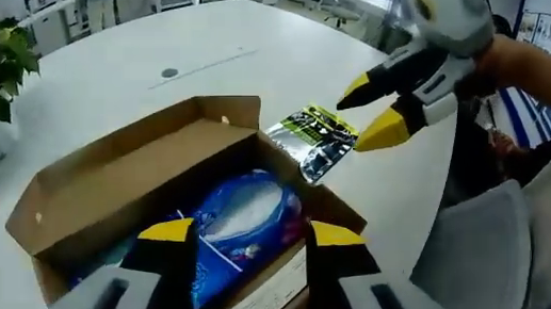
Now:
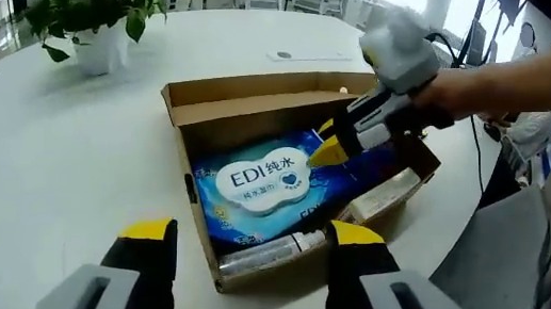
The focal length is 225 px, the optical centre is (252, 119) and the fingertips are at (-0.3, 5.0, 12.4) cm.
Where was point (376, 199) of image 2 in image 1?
[261, 304]
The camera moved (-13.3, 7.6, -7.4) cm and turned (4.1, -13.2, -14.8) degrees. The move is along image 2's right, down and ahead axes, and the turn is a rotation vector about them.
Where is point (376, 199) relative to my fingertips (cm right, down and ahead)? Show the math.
Same point in image 1: (261, 304)
Lens distortion: too large to triangulate
Depth by eye: about 19.9 cm
Right of the camera: about 13.0 cm
Down from the camera: about 8.4 cm
Offset = (right, down, depth) - fingertips = (13.0, 8.4, 19.9) - (-0.3, 5.0, 12.4) = (13.3, 3.4, 7.5) cm
Between the fingers? no
